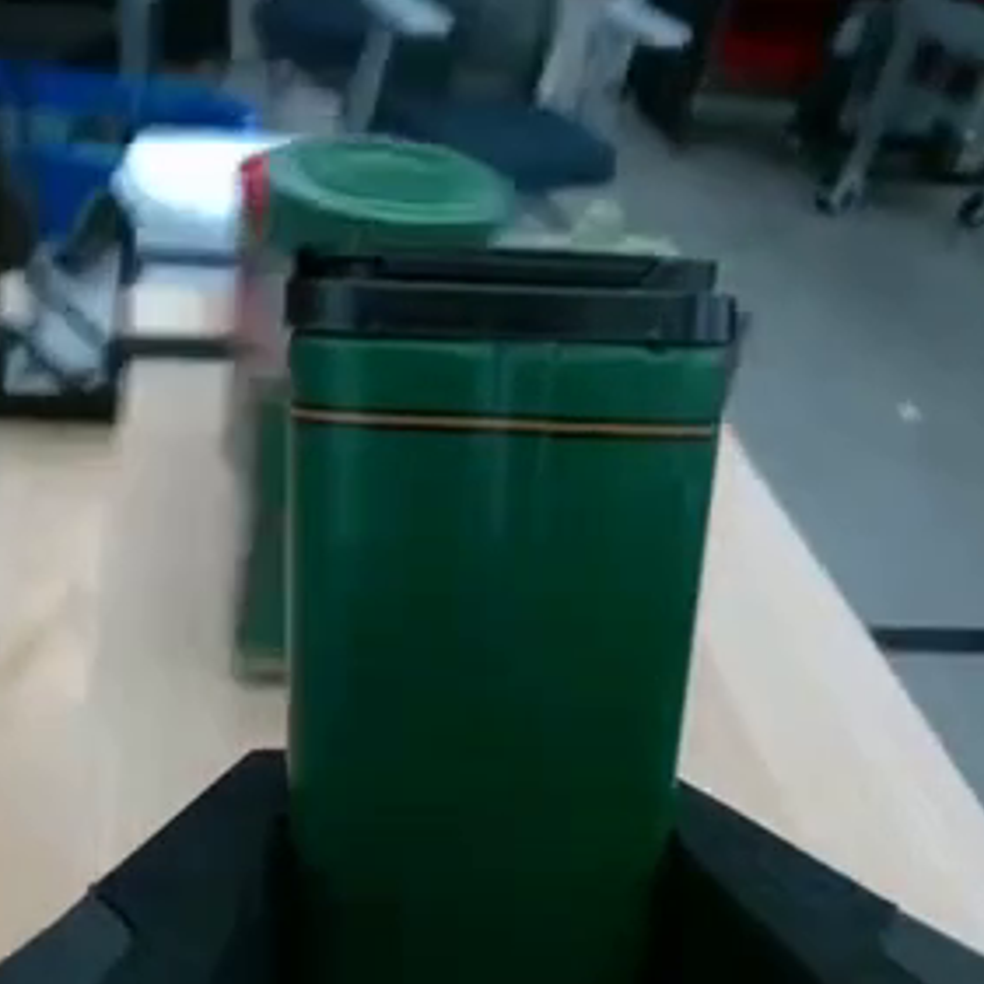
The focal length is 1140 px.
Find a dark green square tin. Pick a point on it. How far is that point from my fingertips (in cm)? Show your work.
Where the fingertips would meet: pixel (461, 805), depth ≈ 10.9 cm
Dark green square tin: pixel (502, 677), depth ≈ 8.1 cm
Ahead = object depth - fingertip depth = 8.1 - 10.9 = -2.8 cm
Right of the fingertips ≈ 0.0 cm
Down from the fingertips ≈ -1.4 cm
Distance = sqrt(ahead^2 + right^2 + down^2) = sqrt((-2.8)^2 + 0.0^2 + (-1.4)^2) = 3.1 cm
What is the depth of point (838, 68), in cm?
396.3
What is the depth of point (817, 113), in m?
4.098
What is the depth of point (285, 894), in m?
0.087
